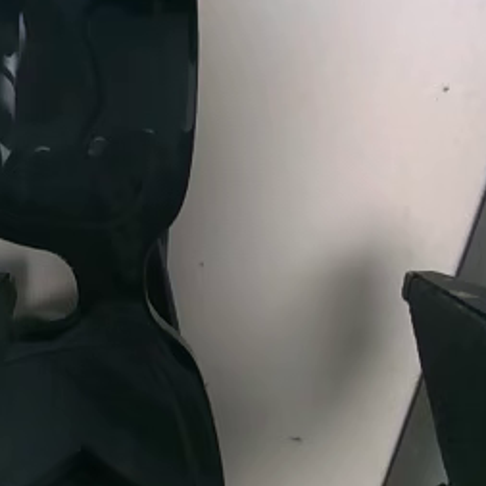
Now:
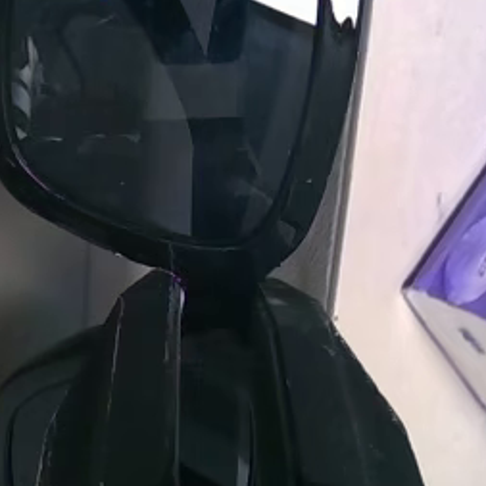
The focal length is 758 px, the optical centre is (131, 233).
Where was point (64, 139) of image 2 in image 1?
moved
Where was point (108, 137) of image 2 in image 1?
moved
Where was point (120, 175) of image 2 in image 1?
moved
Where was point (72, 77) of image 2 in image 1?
moved
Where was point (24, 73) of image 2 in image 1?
moved
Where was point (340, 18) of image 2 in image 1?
moved
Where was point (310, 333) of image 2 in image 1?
on the gripper
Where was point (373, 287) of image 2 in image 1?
out of view
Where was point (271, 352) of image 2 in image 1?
on the gripper
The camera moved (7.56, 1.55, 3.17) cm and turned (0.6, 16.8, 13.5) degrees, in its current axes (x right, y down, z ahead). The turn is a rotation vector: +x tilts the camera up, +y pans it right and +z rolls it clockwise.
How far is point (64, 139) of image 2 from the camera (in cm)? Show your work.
Match in image 1: it moved, so can't triangulate
Depth ≈ 10.9 cm
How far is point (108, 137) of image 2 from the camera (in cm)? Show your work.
Match in image 1: it moved, so can't triangulate
Depth ≈ 10.9 cm
